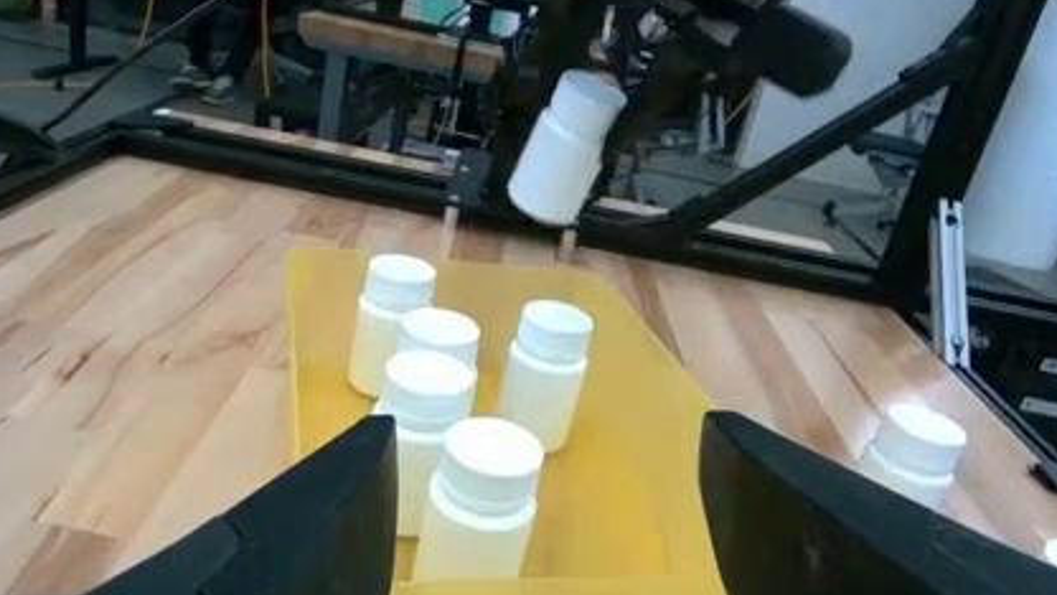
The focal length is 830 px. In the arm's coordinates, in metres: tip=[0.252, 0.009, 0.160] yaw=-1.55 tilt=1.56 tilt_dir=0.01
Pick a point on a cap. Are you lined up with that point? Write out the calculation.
Cap: pixel (555, 329)
Where the gripper would land if lowered straight down: below the picture
Error right in the picture ≈ 0.042 m
Error up in the picture ≈ 0.273 m
Picture right, in the arm's axes = (cos(yaw), sin(yaw)) = (cos(-1.55), sin(-1.55)) = (0.021, -1.000)
Picture up, in the arm's axes = (-sin(yaw), cos(yaw)) = (1.000, 0.021)
Move = error right * picture right + error up * picture up = 0.042 * (0.021, -1.000) + 0.273 * (1.000, 0.021) = (0.274, -0.036) m
Target = tip + move = (0.252, 0.009) + (0.274, -0.036) = (0.526, -0.027) m
Length of the move = sqrt(0.274^2 + (-0.036)^2) = 0.276 m
Lined up (within 0.02 m)? 0.276 >= 0.02, so no
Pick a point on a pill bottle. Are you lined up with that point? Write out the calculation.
Pill bottle: pixel (402, 278)
Where the gripper would land if lowered straight down: below the picture
Error right in the picture ≈ -0.036 m
Error up in the picture ≈ 0.303 m
Picture right, in the arm's axes = (cos(yaw), sin(yaw)) = (cos(-1.55), sin(-1.55)) = (0.021, -1.000)
Picture up, in the arm's axes = (-sin(yaw), cos(yaw)) = (1.000, 0.021)
Move = error right * picture right + error up * picture up = -0.036 * (0.021, -1.000) + 0.303 * (1.000, 0.021) = (0.302, 0.042) m
Target = tip + move = (0.252, 0.009) + (0.302, 0.042) = (0.554, 0.051) m
Length of the move = sqrt(0.302^2 + 0.042^2) = 0.305 m
Lined up (within 0.02 m)? 0.305 >= 0.02, so no
